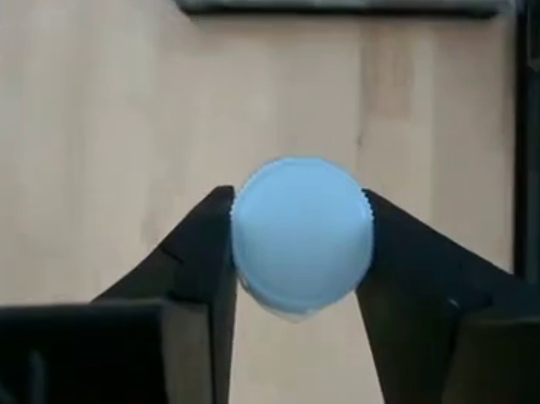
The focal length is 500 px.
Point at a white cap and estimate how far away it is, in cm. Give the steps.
Location: (300, 211)
Edge pixels: (302, 158), (302, 314)
Span in pixels = 314 − 158 = 156 px
Physical span ≈ 2.8 cm
Distance = focal length × physical span ÷ span in pixels = 500 × 2.8 ÷ 156 = 9.0 cm
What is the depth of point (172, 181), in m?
0.34
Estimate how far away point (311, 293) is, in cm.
8.6
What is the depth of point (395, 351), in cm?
8.4
